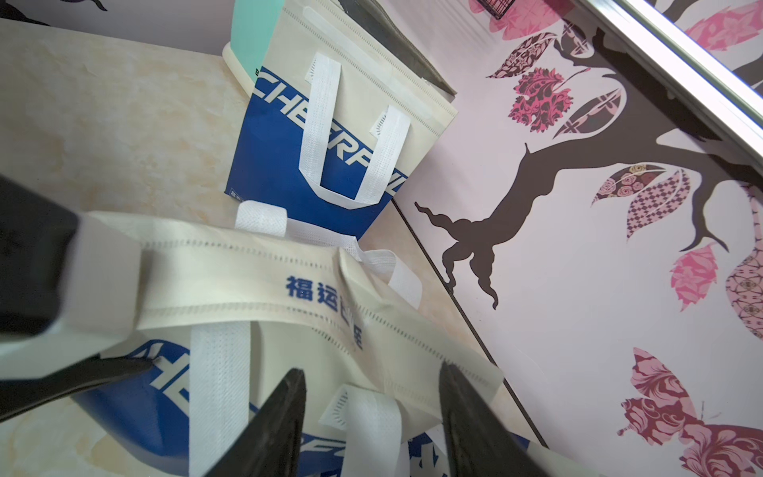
how far ahead of the gripper tips is the white handle located at (327, 68) along its axis
Give it in millimetres.
=> The white handle located at (327, 68) is 236 millimetres ahead.
Tell me how to nudge the arm so it's aiming right at the white handle located at (327, 68). Give it in millimetres.
=> 46 millimetres left and 102 millimetres up should do it.
